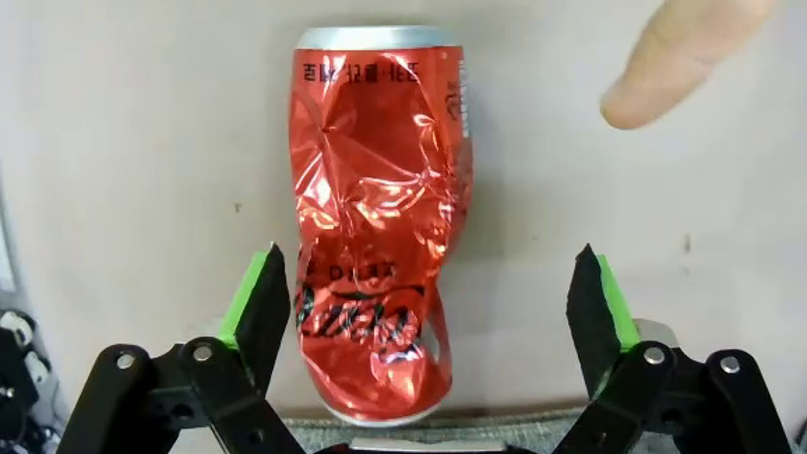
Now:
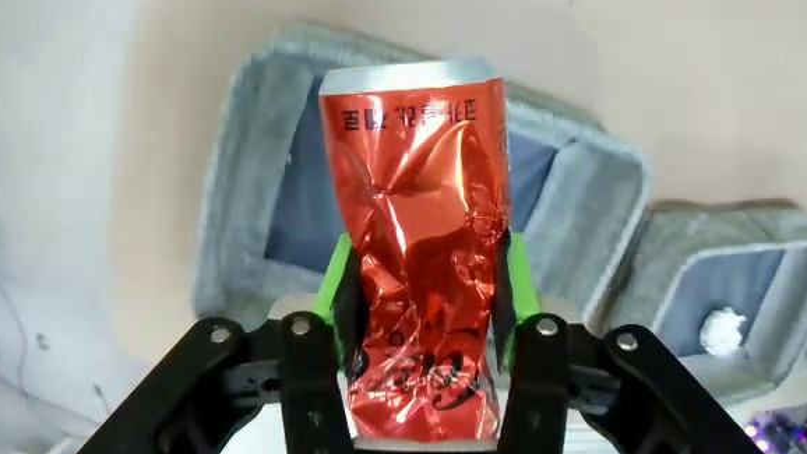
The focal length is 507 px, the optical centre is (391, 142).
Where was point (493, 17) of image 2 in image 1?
[633, 217]
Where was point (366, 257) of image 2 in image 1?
moved
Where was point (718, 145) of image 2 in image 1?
out of view
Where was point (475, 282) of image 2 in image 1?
moved
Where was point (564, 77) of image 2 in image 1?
[746, 247]
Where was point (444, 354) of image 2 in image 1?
moved
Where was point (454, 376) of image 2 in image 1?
moved
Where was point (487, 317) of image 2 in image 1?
moved
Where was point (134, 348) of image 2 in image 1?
out of view
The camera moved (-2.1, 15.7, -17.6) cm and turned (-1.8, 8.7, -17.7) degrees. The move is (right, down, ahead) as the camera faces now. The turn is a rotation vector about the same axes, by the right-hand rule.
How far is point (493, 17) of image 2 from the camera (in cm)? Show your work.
In image 1: (633, 217)
Lens distortion: too large to triangulate
Depth by eye ≈ 40.3 cm
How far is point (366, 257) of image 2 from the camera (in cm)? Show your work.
In image 1: it moved, so can't triangulate
Depth by eye ≈ 13.5 cm
